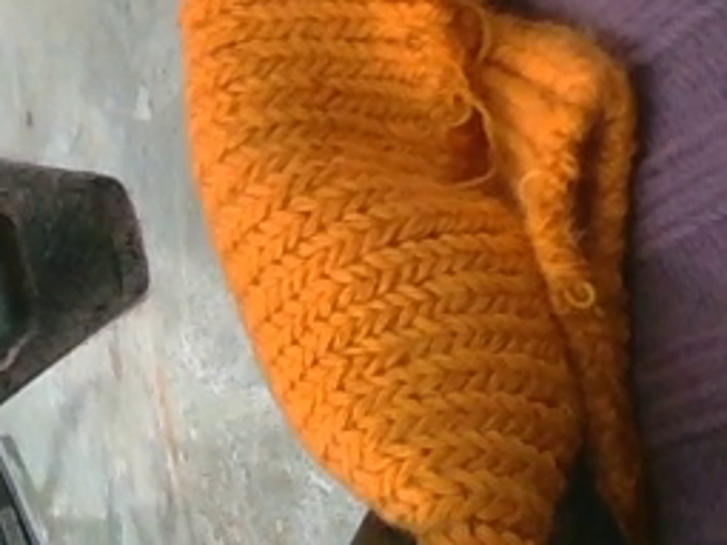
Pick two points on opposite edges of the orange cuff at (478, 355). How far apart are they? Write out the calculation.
Real size ≈ 2.9 cm
Edge pixels: (261, 360), (629, 352)
Size in pixels = √((629 - 261)² + (360 - 352)²) = 368 px
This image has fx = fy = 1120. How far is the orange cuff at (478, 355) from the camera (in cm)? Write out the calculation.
Distance from the camera = focal length · real size / size in pixels = 1120 · 2.9 / 368 = 8.8 cm
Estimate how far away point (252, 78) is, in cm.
9.7
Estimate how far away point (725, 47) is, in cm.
8.4
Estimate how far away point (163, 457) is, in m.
0.242
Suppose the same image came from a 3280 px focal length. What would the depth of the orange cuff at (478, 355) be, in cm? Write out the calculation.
Distance from the camera = focal length · real size / size in pixels = 3280 · 2.9 / 368 = 25.8 cm
